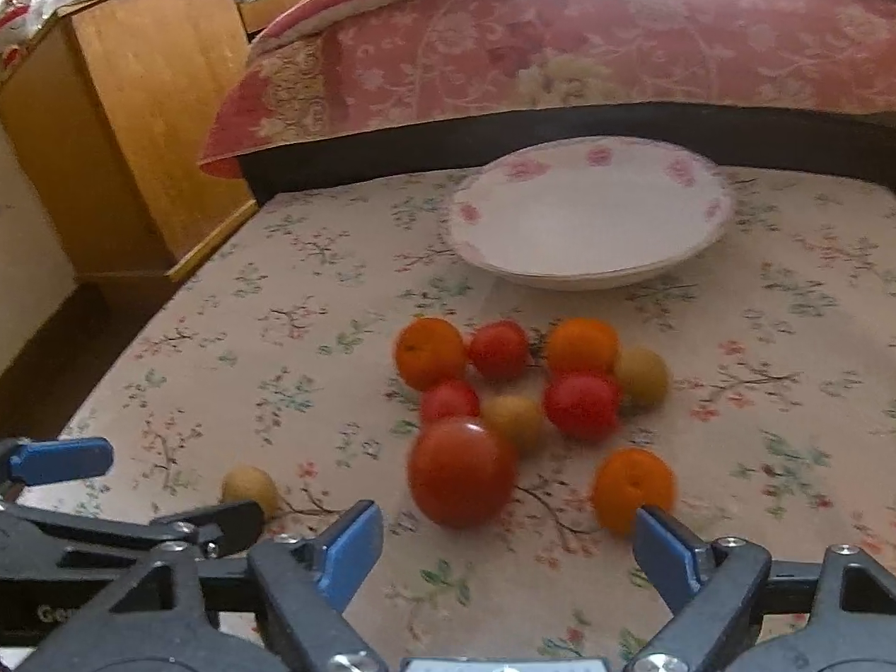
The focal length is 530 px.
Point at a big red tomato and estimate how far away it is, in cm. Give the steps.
Pixel: (462, 472)
Endpoints: (450, 527), (472, 416)
Size in the image = √((472 - 450)² + (527 - 416)²) = 113 px
Physical size ≈ 4.3 cm
Distance from the camera = focal length × physical size / size in the image = 530 × 4.3 / 113 = 20.2 cm
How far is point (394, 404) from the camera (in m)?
0.261
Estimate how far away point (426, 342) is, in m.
0.246
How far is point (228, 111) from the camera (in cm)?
43.0
